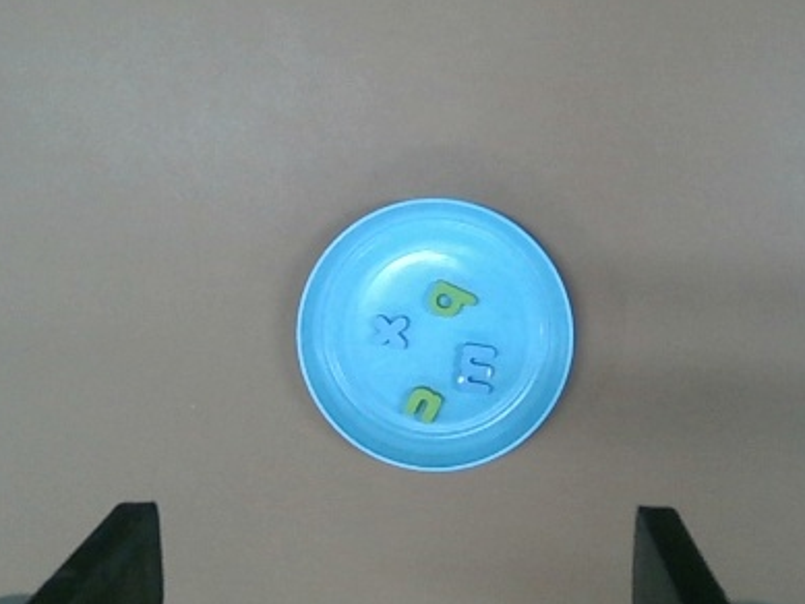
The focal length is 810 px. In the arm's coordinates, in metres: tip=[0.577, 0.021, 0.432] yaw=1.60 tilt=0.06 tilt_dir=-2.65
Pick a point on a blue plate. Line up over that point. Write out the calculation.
Blue plate: pixel (433, 313)
Where the gripper would land: (449, 310)
Error right in the picture ≈ -0.012 m
Error up in the picture ≈ -0.002 m
Picture right, in the arm's axes = (cos(yaw), sin(yaw)) = (cos(1.60), sin(1.60)) = (-0.029, 1.000)
Picture up, in the arm's axes = (-sin(yaw), cos(yaw)) = (-1.000, -0.029)
Move = error right · picture right + error up · picture up = -0.012 · (-0.029, 1.000) + (-0.002) · (-1.000, -0.029) = (0.002, -0.012) m
Target = tip + move = (0.577, 0.021) + (0.002, -0.012) = (0.579, 0.009) m
Distance to move = √(0.002² + (-0.012)²) = 0.012 m
Lined up already (within 0.02 m)? 0.012 < 0.02, so yes
